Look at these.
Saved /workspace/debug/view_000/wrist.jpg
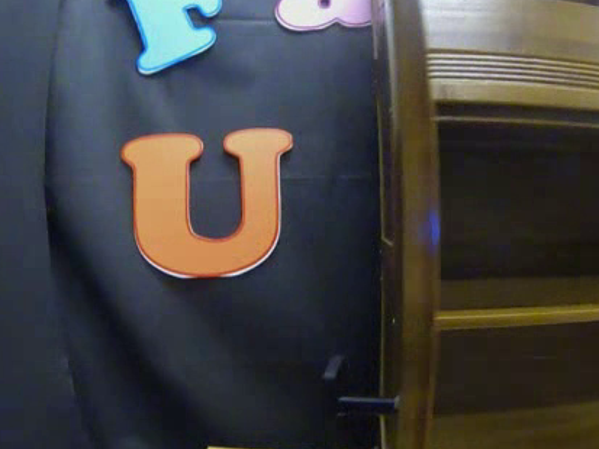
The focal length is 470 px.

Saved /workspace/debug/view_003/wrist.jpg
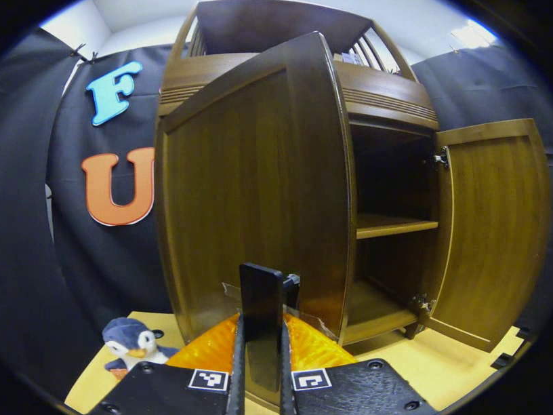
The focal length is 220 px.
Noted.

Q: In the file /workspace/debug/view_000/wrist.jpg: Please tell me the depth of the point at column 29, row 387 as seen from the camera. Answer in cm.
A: Roughly 61.6 cm.
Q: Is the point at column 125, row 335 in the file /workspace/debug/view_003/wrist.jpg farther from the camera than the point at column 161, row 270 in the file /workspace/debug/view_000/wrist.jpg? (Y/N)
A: N.
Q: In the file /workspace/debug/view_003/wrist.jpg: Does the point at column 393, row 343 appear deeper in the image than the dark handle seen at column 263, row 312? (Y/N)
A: Y.
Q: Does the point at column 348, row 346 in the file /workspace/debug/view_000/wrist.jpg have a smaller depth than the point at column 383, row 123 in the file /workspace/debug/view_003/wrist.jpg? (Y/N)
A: N.
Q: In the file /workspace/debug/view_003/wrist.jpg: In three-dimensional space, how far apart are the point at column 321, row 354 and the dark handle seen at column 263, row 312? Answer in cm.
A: Roughly 4.5 cm.
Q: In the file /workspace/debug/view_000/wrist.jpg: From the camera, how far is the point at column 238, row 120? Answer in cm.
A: Roughly 81.5 cm.
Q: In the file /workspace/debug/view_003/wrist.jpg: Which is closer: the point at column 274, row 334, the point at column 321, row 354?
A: The point at column 321, row 354.
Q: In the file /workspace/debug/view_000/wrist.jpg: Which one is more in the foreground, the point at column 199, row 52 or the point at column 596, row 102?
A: The point at column 596, row 102.
